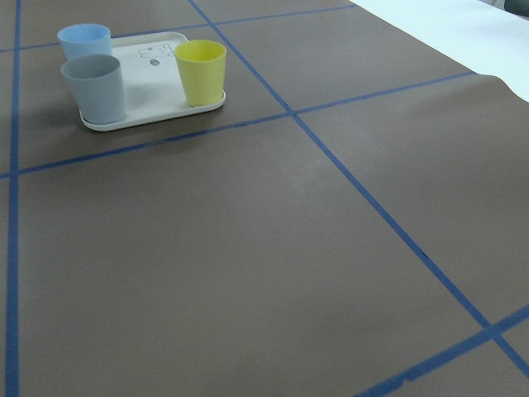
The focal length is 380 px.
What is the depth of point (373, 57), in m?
0.770
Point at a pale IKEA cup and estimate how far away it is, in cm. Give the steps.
Position in the image: (199, 80)
Edge pixels: (198, 40), (210, 103)
Size in pixels = sqrt((210 - 198)^2 + (103 - 40)^2) = 64 px
Actual size: about 9.9 cm
Depth = focal length * actual size / size in pixels = 380 * 9.9 / 64 = 58.8 cm
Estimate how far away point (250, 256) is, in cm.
40.4
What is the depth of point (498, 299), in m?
0.375
